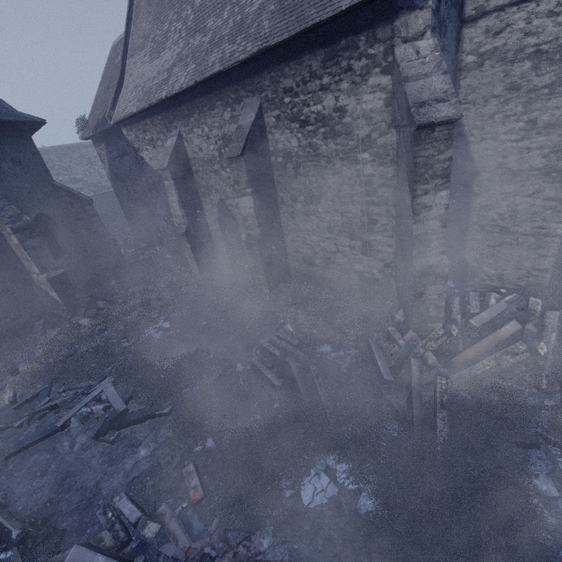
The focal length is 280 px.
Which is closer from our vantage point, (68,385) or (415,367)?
(415,367)

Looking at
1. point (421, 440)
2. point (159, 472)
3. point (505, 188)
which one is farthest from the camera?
point (505, 188)

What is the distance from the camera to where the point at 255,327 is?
828 centimetres

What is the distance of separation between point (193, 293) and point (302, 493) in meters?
8.07

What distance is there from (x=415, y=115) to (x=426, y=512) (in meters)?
5.75

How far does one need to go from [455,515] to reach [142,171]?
15979 millimetres

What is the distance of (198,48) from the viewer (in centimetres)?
869

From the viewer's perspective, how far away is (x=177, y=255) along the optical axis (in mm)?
15500

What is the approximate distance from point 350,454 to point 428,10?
7677mm

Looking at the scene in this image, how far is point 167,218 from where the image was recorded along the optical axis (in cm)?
1434

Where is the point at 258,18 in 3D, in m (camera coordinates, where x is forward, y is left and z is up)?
(6.89, 0.55, 6.42)

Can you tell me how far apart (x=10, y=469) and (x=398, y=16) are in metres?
11.6

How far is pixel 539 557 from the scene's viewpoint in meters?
3.22

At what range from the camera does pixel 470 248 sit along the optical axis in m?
8.30

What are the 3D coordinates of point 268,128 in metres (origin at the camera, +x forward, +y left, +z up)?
(8.00, 0.36, 4.34)

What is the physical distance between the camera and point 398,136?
5844 mm

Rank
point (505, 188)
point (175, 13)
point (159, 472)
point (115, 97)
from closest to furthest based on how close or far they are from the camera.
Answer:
point (159, 472) < point (505, 188) < point (175, 13) < point (115, 97)

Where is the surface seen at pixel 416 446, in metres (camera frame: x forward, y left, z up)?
(4.51, -2.18, -2.66)

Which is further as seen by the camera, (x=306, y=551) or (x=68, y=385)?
(x=68, y=385)

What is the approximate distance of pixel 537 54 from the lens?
5816 millimetres

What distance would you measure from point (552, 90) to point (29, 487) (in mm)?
13172

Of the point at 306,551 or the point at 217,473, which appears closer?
the point at 306,551

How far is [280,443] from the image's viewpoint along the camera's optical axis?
4961 mm
